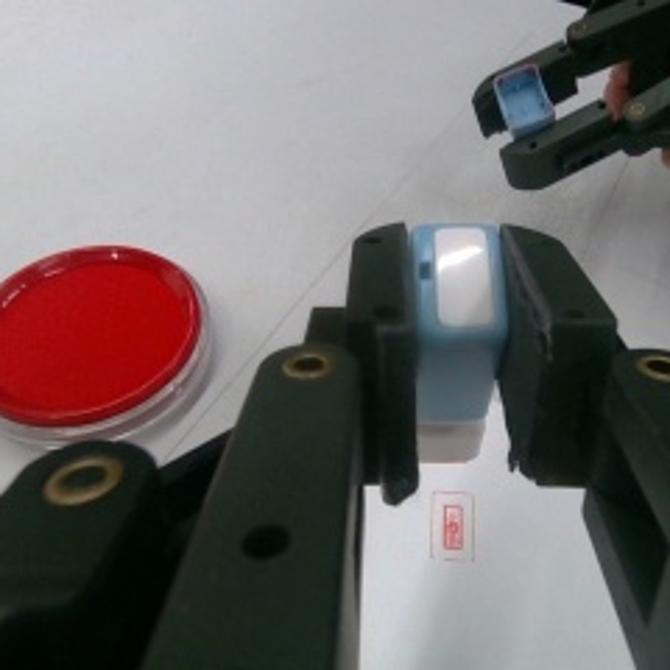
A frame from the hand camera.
Which is farther out, the cap or the light-blue stamp?
cap

What does the cap measure across in cm? Number only.
1.7

